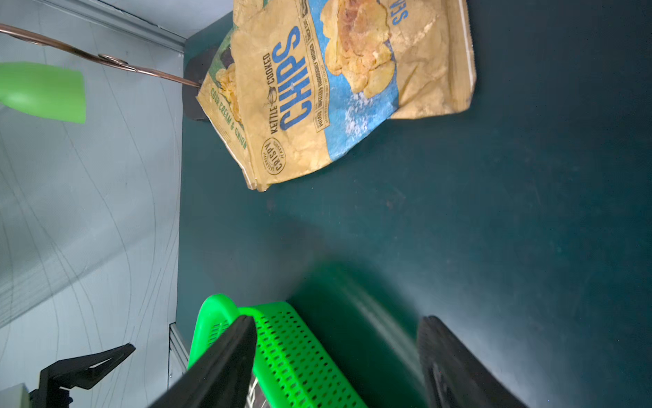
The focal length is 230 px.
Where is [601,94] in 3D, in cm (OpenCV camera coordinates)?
(16.5, -6.1, 13.2)

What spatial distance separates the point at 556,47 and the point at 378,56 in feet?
0.40

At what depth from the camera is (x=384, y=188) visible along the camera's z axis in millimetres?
231

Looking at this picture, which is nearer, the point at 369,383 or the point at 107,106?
the point at 369,383

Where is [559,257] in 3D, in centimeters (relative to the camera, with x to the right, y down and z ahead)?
(15.1, 3.2, 14.7)

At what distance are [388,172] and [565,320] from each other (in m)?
0.16

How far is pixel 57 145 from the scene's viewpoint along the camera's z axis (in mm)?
485

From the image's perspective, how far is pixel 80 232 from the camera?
0.54 m

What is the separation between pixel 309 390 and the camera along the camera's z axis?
0.20m

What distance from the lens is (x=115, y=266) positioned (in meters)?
0.59

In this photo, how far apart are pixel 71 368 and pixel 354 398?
376mm

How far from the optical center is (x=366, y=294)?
247 mm

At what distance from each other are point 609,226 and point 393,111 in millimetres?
152

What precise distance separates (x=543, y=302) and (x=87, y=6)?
79.6 centimetres

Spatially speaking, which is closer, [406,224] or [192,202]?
[406,224]

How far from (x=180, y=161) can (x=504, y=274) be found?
0.72m

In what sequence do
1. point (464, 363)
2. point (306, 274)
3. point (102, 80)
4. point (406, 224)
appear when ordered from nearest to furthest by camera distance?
point (464, 363) < point (406, 224) < point (306, 274) < point (102, 80)

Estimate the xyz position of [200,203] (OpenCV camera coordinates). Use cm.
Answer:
(-29.0, -0.2, 55.0)

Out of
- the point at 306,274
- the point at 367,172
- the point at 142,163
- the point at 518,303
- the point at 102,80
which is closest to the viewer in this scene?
the point at 518,303

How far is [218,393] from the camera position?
71mm

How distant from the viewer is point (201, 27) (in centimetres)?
51.1

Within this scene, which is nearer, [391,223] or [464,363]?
[464,363]

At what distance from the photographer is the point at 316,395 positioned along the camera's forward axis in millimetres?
195
